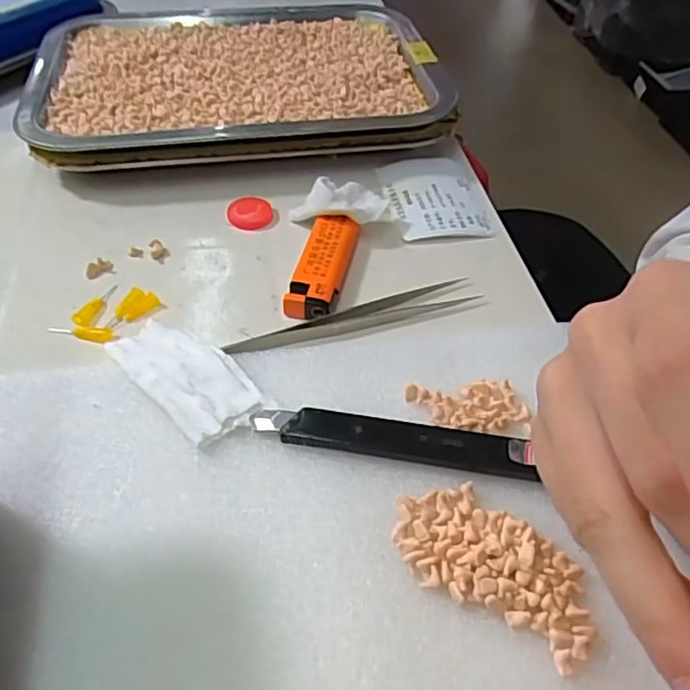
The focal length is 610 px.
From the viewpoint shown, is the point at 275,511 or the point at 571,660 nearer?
the point at 571,660

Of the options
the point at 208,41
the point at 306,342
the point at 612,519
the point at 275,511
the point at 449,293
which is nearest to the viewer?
the point at 612,519

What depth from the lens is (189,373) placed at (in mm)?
258

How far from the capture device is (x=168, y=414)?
0.808 feet

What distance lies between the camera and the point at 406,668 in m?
0.190

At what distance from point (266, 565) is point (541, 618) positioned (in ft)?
0.302

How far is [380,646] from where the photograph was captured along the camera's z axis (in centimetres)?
19.3

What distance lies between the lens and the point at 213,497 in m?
0.227

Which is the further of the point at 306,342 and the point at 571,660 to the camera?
the point at 306,342

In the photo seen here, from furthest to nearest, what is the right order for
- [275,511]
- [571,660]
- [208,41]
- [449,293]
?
[208,41] > [449,293] > [275,511] > [571,660]

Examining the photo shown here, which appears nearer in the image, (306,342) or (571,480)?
(571,480)

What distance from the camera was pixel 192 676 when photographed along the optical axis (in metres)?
0.186

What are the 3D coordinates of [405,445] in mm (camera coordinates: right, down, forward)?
(23, 39, 237)

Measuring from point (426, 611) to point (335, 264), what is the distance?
17.0 cm

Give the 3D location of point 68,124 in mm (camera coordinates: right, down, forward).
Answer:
(-162, -129, 358)

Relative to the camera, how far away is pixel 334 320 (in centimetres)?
29.0

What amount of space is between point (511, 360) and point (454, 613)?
0.392ft

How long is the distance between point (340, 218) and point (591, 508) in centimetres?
22.5

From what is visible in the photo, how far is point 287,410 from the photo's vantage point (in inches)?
9.89

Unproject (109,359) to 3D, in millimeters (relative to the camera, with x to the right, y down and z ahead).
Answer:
(-103, 6, 266)

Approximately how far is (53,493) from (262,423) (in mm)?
80

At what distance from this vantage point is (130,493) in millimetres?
226

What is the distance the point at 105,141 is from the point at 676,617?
1.108 feet
